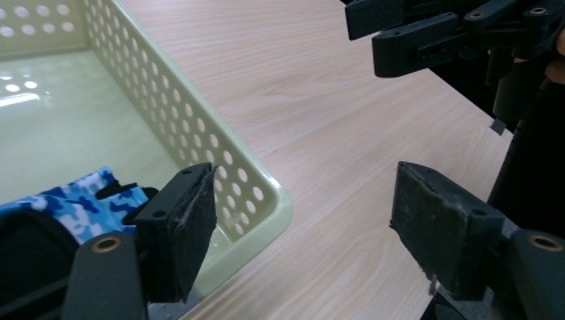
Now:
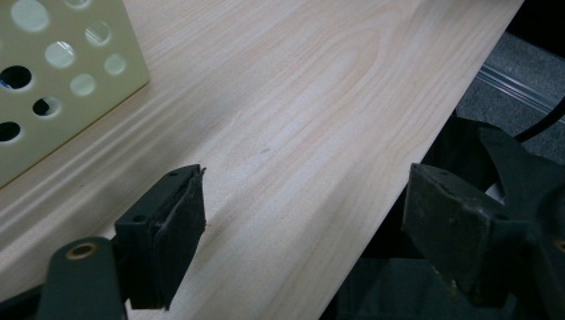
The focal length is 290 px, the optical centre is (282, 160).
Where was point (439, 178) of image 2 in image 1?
on the gripper
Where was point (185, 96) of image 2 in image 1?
[261, 271]
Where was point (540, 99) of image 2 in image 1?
hidden
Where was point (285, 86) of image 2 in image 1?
[323, 274]
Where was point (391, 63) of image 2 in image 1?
[387, 267]
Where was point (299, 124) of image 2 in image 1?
[329, 308]
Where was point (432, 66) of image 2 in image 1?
[412, 274]
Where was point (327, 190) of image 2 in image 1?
out of view
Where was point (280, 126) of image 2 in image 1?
[318, 307]
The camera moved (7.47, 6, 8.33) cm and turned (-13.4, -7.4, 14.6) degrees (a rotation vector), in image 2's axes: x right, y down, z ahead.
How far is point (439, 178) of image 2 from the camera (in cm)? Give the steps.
Same point in image 1: it moves with the camera, so can't triangulate
Estimated depth ≈ 8.3 cm
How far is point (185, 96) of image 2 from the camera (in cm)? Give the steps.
Same point in image 1: (261, 271)
Lens distortion: small
Corrected for the turn = (261, 271) rotated by (13.4, 7.4, -14.6) degrees = (317, 196)
Parallax in x = 317 - 185 = 132 px
Pixels from centre = 317 - 282 = 35 px
Depth = (focal length * move right - pixels from centre * move ahead) / parallax = (290 * 7.47 - 35 * 8.33) / 132 = (2166.3 - 291.55) / 132 = 1874.75 / 132 = 14.2 cm
